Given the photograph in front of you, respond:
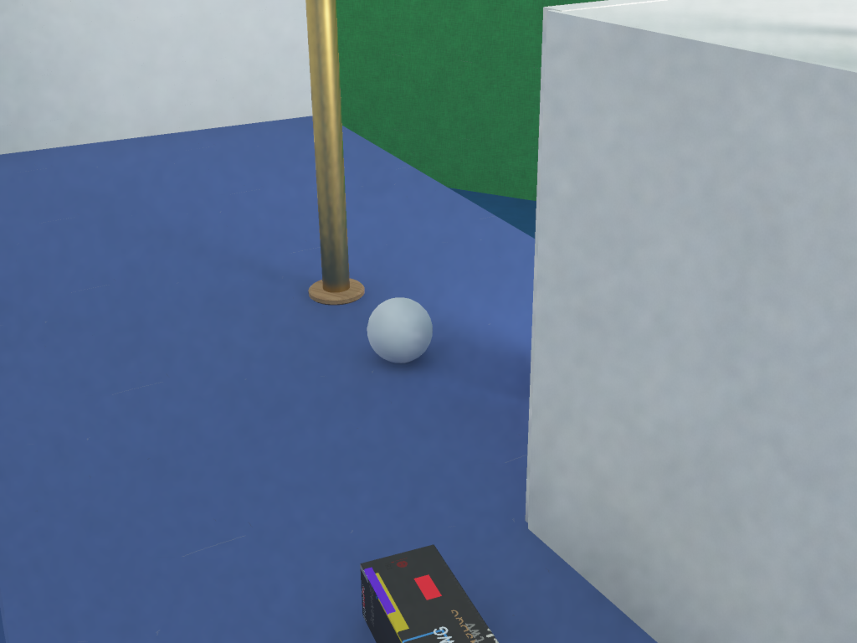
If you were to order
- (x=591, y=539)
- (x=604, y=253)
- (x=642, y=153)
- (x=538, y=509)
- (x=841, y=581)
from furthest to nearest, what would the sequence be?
(x=538, y=509)
(x=591, y=539)
(x=604, y=253)
(x=642, y=153)
(x=841, y=581)

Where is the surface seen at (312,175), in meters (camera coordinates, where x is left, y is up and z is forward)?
(0.159, 0.200, 1.394)

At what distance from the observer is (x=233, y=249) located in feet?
3.75

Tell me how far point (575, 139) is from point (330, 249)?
1.595ft

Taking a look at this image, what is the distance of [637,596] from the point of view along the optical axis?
0.58 metres

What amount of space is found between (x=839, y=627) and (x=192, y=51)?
4.485 ft

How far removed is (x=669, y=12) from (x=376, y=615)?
0.36 metres

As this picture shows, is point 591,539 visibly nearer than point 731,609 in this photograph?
No

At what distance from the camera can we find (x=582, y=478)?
0.60 meters

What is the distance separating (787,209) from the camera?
1.390 feet

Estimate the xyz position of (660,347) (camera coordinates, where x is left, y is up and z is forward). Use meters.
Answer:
(-0.117, -0.013, 0.514)

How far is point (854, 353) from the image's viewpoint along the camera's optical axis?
411 millimetres

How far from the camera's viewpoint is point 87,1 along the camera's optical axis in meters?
1.48

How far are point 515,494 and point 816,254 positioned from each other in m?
0.34

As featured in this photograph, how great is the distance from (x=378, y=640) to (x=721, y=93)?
13.49 inches

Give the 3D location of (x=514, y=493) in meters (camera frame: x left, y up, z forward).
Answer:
(-0.060, -0.120, 0.707)

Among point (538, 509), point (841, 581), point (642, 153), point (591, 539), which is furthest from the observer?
point (538, 509)

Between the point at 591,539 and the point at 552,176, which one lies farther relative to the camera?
the point at 591,539

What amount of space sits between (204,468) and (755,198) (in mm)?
457

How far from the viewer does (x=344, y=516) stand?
68.5 centimetres

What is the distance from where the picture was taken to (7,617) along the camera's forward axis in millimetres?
599

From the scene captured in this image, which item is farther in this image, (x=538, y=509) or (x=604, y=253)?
(x=538, y=509)

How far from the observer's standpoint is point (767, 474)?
46.9cm
